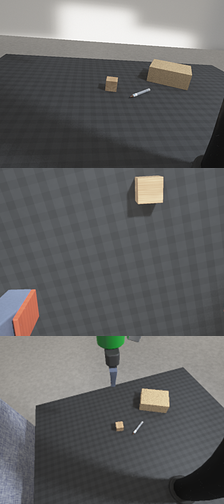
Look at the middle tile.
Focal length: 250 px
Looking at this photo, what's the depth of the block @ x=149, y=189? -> 32.5 centimetres.
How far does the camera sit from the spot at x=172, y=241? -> 38.2 centimetres.
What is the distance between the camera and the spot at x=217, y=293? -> 41.4 centimetres.
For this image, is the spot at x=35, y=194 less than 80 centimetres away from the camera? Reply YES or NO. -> YES.
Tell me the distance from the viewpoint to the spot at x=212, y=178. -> 35.4 centimetres.
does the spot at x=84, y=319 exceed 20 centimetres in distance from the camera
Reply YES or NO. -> YES.
